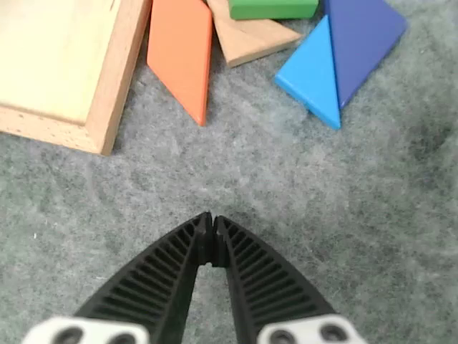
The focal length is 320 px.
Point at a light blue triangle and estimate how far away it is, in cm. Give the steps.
Position in the image: (305, 77)
Edge pixels: (274, 79), (334, 72)
Size in pixels = √((334 − 274)² + (79 − 72)²) = 60 px
Physical size ≈ 2.4 cm
Distance from the camera = focal length × physical size / size in pixels = 320 × 2.4 / 60 = 12.8 cm
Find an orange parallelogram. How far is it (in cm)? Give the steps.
Position in the image: (180, 31)
Edge pixels: (147, 58), (209, 63)
Size in pixels = √((209 − 147)² + (63 − 58)²) = 62 px
Physical size ≈ 2.6 cm
Distance from the camera = focal length × physical size / size in pixels = 320 × 2.6 / 62 = 13.4 cm
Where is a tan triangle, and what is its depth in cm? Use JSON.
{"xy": [247, 41], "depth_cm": 13.5}
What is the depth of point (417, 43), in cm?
14.0
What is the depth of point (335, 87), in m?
0.132
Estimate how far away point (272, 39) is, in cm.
13.4
